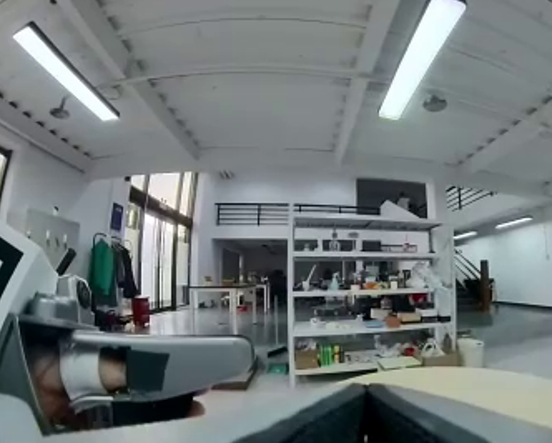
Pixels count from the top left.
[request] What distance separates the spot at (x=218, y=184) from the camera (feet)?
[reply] That's 21.6 ft.
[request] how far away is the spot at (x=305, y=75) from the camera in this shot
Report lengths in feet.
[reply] Looks like 6.9 ft.
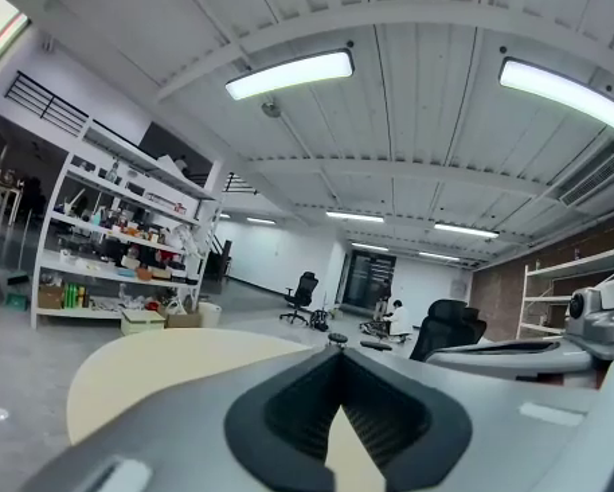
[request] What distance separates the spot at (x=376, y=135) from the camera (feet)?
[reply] That's 7.0 ft.
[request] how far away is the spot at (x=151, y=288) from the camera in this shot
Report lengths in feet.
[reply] Looks like 8.2 ft.
